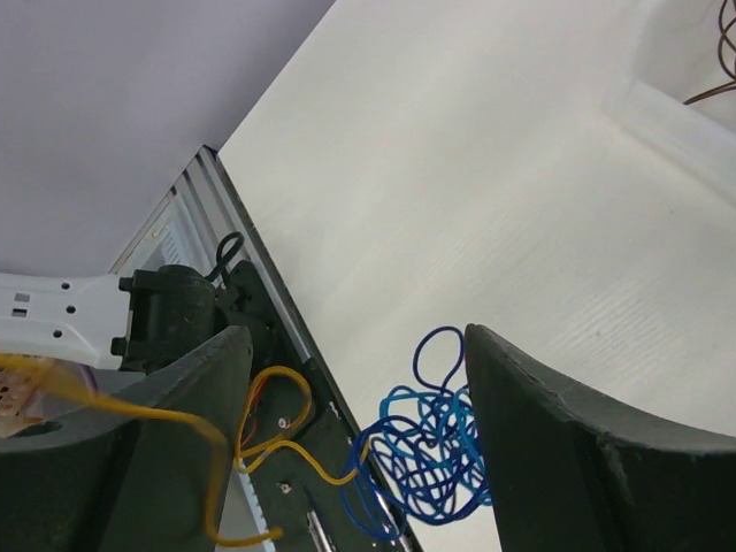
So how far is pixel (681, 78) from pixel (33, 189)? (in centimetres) Just about 66.7 centimetres.
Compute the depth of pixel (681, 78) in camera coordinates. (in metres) Roughly 0.305 metres.
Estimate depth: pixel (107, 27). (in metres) That's 0.517 metres.
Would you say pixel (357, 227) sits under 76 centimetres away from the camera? Yes
